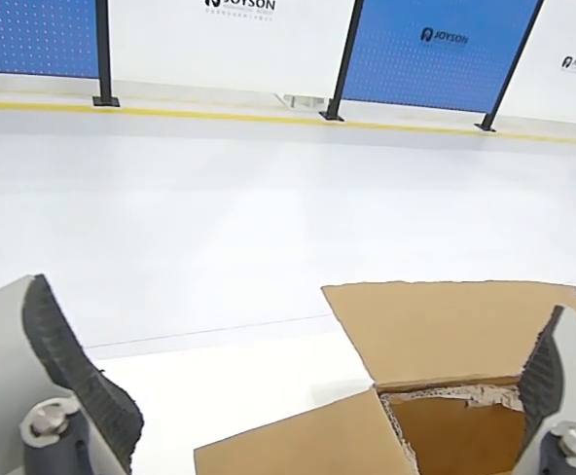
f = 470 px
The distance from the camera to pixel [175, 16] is 2.6m.
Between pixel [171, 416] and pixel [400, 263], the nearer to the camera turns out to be pixel [171, 416].
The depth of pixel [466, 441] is 0.4m.
